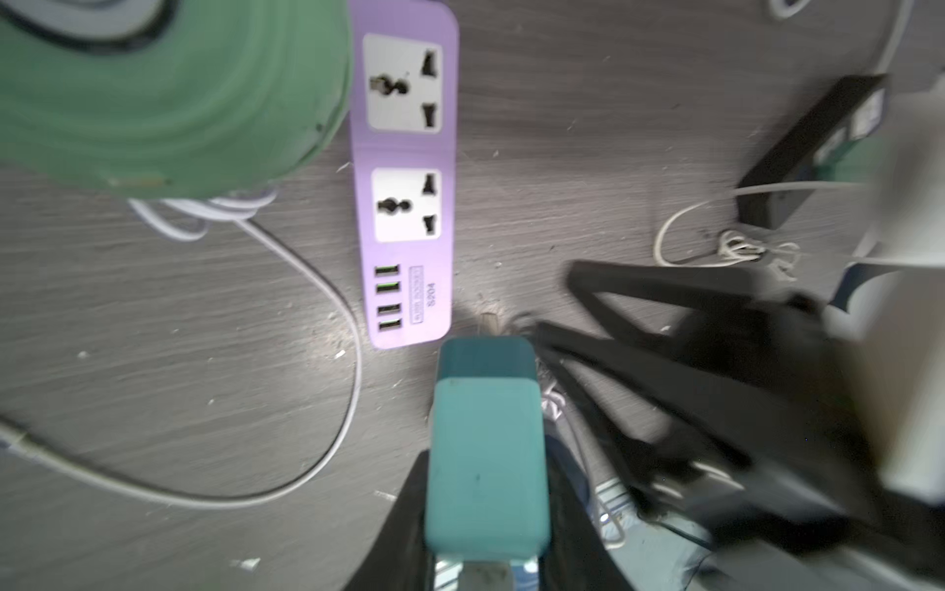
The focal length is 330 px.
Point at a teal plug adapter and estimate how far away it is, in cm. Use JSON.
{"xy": [486, 435], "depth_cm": 6.9}
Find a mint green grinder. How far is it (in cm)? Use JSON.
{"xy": [152, 92], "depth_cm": 5.5}
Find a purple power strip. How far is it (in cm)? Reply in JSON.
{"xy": [409, 179], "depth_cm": 15.8}
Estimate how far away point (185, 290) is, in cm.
16.5
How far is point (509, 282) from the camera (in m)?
0.245
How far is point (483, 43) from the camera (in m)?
0.179
